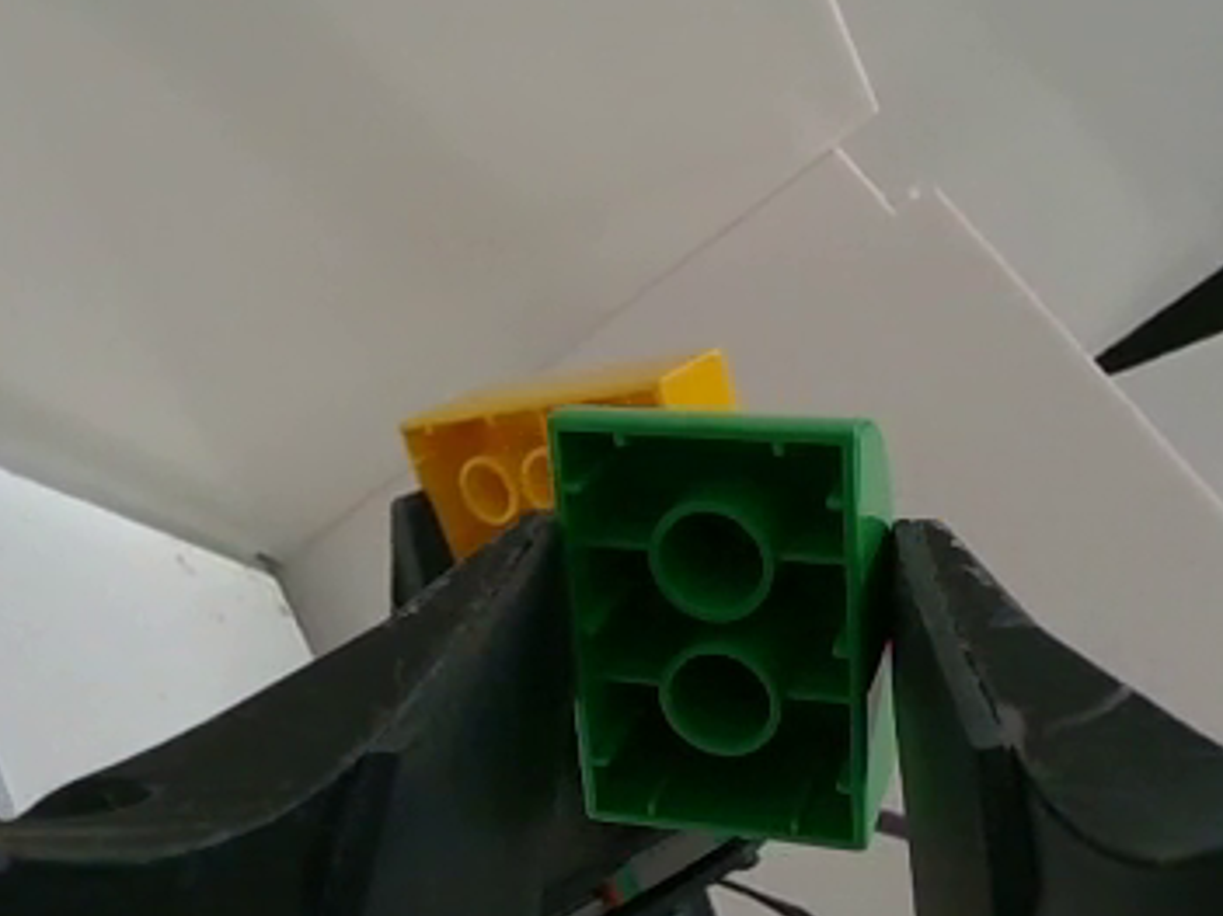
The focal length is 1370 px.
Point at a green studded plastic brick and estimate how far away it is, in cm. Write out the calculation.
Pixel: (719, 670)
Edge pixels: (721, 416), (721, 834)
Size in pixels = 834 - 416 = 418 px
Real size ≈ 4.3 cm
Distance from the camera = focal length · real size / size in pixels = 1370 · 4.3 / 418 = 14.1 cm
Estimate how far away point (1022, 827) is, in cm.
7.0
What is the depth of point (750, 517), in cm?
13.3
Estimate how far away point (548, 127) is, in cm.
81.6
